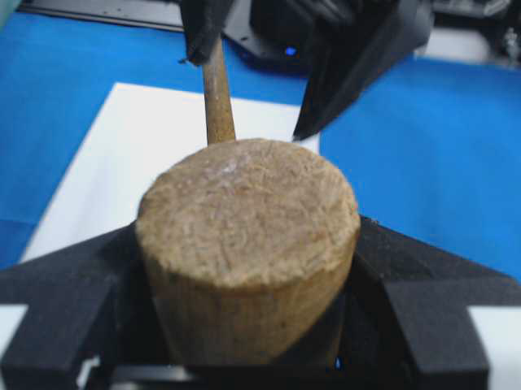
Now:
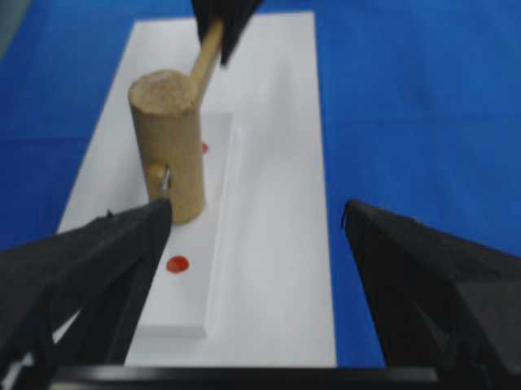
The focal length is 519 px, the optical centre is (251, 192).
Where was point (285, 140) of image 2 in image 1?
hidden
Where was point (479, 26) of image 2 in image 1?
[502, 156]
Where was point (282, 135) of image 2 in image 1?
hidden
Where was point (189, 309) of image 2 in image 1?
out of view
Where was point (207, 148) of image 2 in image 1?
hidden
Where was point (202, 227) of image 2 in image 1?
out of view
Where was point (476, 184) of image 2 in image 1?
hidden
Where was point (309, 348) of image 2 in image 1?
out of view
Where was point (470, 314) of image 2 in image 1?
on the gripper
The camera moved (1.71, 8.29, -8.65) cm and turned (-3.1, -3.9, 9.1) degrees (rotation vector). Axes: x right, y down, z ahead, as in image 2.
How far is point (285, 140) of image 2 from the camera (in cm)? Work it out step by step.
Match in image 1: hidden, so can't triangulate
Depth ≈ 48.3 cm
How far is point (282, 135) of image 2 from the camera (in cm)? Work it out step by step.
Match in image 1: hidden, so can't triangulate
Depth ≈ 48.9 cm
